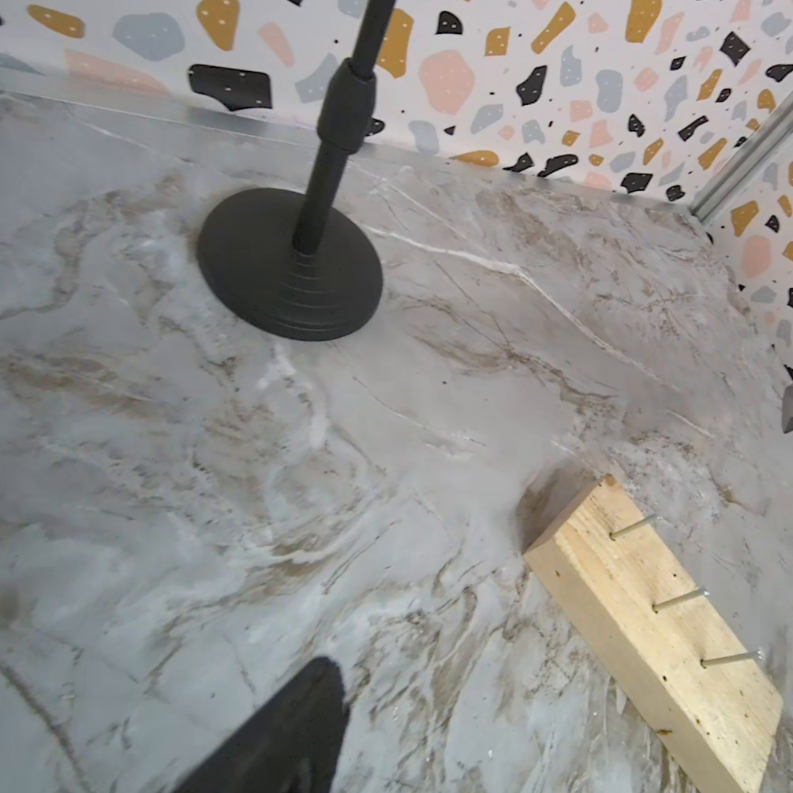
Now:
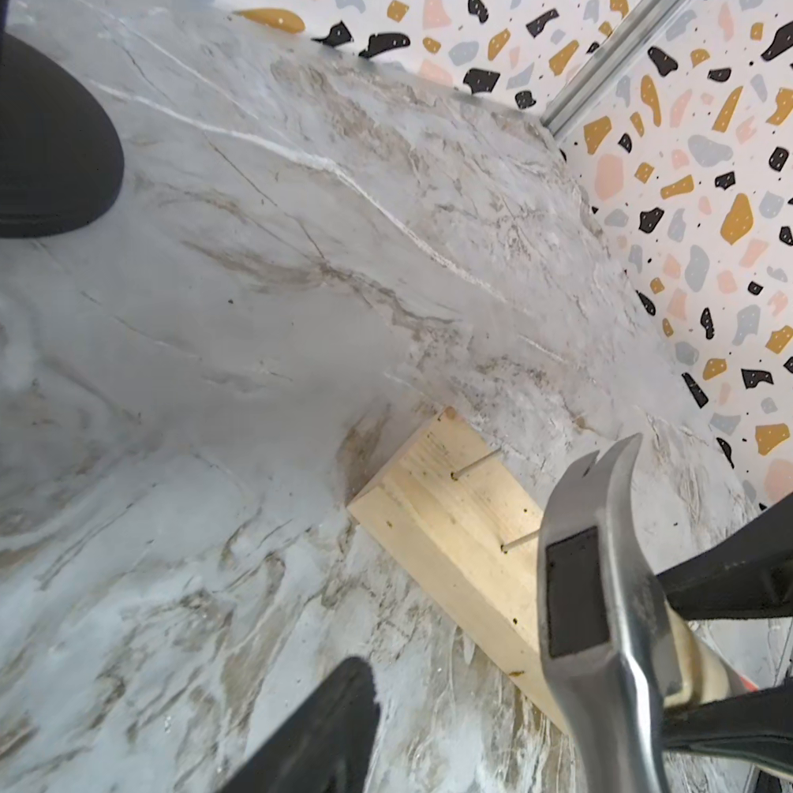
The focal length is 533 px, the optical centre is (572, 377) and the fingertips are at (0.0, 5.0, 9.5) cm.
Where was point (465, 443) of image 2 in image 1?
[622, 508]
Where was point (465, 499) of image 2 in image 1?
[621, 559]
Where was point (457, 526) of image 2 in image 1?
[614, 582]
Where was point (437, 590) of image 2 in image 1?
[594, 639]
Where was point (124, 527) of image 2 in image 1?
[373, 553]
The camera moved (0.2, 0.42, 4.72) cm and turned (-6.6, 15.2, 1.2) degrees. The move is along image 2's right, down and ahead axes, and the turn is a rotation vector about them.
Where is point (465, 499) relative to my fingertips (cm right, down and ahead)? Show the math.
In image 1: (621, 559)
Lens distortion: small
Corrected for the turn = (621, 559) rotated by (6.6, -15.2, -1.2) degrees = (482, 494)
Shift in x = 482 - 465 = 17 px
Pixels from centre = 482 - 572 = -90 px
Depth = (focal length × move right - pixels from centre × move ahead) / shift = (533 × 0.2 - (-90) × 4.72) / 17 = (106.6 - (-424.8)) / 17 = 531.4 / 17 = 31.3 cm
Right of the camera ≈ -6.3 cm
Down from the camera ≈ 6.7 cm
From the fingertips = (right, down, depth) - fingertips = (-6.3, 6.7, 31.3) - (0.0, 5.0, 9.5) = (-6.3, 1.7, 21.8) cm
Is that point where the fingertips would close? no
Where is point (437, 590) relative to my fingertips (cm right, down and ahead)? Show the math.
In image 1: (594, 639)
Lens distortion: small
Corrected for the turn = (594, 639) rotated by (6.6, -15.2, -1.2) degrees = (458, 572)
Shift in x = 458 - 437 = 21 px
Pixels from centre = 458 - 572 = -114 px
Depth = (focal length × move right - pixels from centre × move ahead) / shift = (533 × 0.2 - (-114) × 4.72) / 21 = (106.6 - (-538.08)) / 21 = 644.68 / 21 = 30.7 cm
Right of the camera ≈ -7.8 cm
Down from the camera ≈ 11.4 cm
From the fingertips = (right, down, depth) - fingertips = (-7.8, 11.4, 30.7) - (0.0, 5.0, 9.5) = (-7.8, 6.4, 21.2) cm
Is that point where the fingertips would close? no
